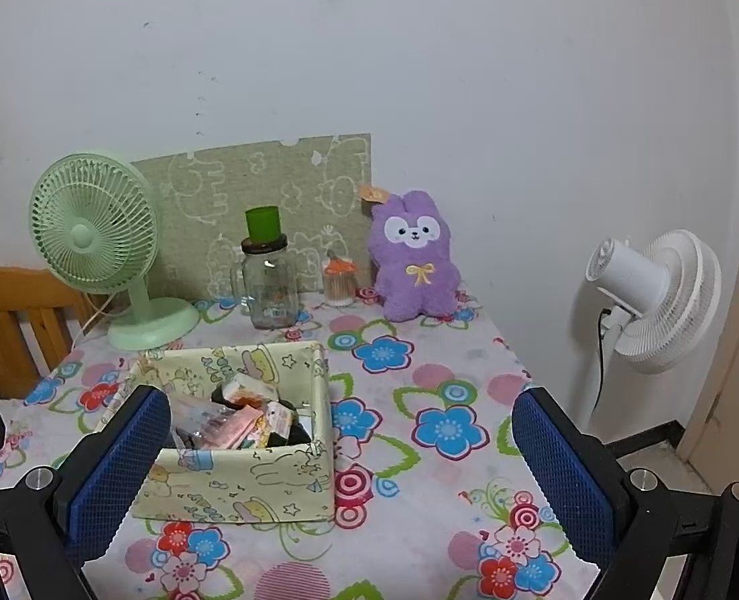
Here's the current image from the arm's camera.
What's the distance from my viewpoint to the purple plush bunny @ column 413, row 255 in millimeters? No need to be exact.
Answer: 635
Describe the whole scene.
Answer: A table with a colorful flowered cloth stands against a pale wall, holding a light green fan, a glass jar, a small container of thin sticks, a purple plush toy and a patterned fabric box of packets. A white fan stands to the right of the table, and part of a wooden chair shows on the left. Two dark gripper fingers with blue pads reach in from the lower edges.
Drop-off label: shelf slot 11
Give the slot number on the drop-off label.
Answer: Slot 11
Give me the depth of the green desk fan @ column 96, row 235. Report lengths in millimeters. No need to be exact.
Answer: 464
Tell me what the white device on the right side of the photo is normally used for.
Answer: Blowing air to cool people
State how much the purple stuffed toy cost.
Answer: I can't tell the toy's price from the photo.
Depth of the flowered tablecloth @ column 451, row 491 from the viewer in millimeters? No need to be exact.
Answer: 341
